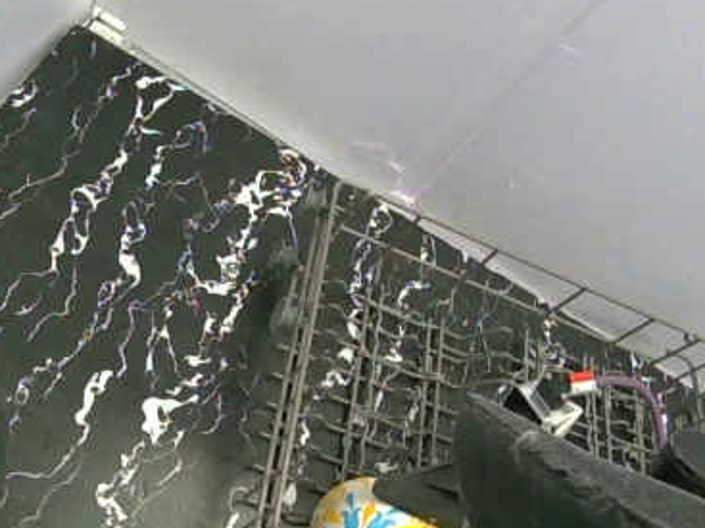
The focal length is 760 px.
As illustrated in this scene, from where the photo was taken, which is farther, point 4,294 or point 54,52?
point 54,52

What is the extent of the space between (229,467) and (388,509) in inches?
5.72

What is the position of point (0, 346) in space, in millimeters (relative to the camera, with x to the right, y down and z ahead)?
(-270, 63, 545)

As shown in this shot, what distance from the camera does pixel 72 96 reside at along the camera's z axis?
70.7cm

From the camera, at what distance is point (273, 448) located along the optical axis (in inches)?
23.63

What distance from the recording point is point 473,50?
0.717 metres

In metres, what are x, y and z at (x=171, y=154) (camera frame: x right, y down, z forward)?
(-0.177, -0.107, 0.730)

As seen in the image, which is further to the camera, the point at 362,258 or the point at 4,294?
the point at 362,258

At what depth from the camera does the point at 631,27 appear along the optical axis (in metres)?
0.671

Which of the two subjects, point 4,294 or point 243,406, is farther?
point 243,406

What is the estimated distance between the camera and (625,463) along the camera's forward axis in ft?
2.616

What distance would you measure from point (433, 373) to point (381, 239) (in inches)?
6.07

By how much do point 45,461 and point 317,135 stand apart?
455mm

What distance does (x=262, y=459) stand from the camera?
604 millimetres

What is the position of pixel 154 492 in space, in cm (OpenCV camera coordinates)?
(-14.9, 17.3, 54.6)

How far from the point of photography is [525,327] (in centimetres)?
83.8

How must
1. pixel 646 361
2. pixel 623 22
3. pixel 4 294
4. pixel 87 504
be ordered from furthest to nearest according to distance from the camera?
1. pixel 646 361
2. pixel 623 22
3. pixel 4 294
4. pixel 87 504

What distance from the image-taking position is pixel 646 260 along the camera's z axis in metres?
0.818

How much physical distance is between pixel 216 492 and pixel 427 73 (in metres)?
0.434

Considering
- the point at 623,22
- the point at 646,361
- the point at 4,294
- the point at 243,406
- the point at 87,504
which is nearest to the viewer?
the point at 87,504

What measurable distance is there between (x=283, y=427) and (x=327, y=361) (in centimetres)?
8.6

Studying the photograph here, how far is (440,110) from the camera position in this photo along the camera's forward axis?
0.766 meters

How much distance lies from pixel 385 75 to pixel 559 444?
0.671 m
